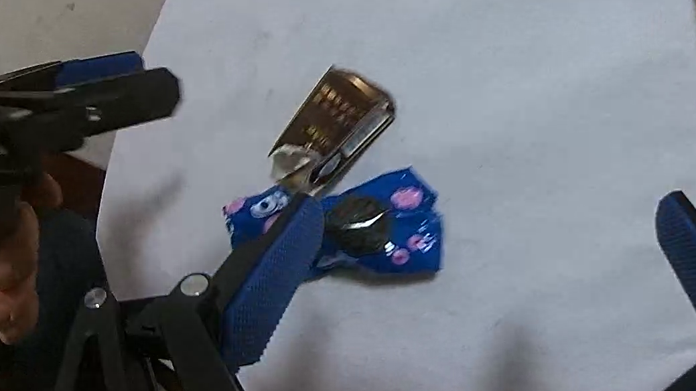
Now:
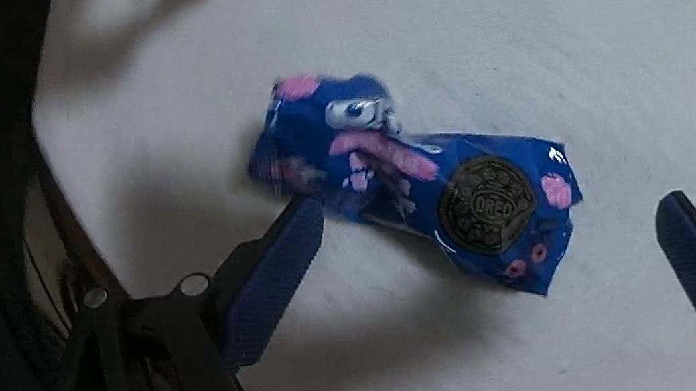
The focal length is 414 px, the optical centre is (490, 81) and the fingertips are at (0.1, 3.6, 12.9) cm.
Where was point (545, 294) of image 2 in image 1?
[440, 268]
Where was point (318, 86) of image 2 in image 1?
[245, 201]
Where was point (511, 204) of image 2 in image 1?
[369, 217]
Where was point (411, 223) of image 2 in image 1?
[325, 254]
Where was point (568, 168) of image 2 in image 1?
[415, 180]
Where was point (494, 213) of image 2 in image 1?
[359, 225]
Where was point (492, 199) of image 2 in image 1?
[356, 219]
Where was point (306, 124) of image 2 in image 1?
[246, 223]
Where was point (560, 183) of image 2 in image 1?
[410, 192]
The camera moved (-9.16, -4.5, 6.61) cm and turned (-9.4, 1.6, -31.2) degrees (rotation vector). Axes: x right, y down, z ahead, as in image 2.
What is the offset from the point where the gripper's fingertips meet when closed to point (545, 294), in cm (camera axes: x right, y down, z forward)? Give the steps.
In image 1: (440, 268)
Lens distortion: too large to triangulate
Estimated depth: about 13.8 cm
Right of the camera: about 2.0 cm
Down from the camera: about 7.9 cm
From the fingertips = (right, down, depth) - fingertips = (2.0, 7.9, 13.8) - (0.1, 3.6, 12.9) = (1.9, 4.3, 0.9) cm
Is that point where the fingertips would close? no
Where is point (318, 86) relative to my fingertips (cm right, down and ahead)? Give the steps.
In image 1: (245, 201)
Lens distortion: too large to triangulate
Estimated depth: about 12.4 cm
Right of the camera: about -5.5 cm
Down from the camera: about 0.2 cm
From the fingertips = (right, down, depth) - fingertips = (-5.5, 0.2, 12.4) - (0.1, 3.6, 12.9) = (-5.6, -3.4, -0.5) cm
Is that point where the fingertips would close? no
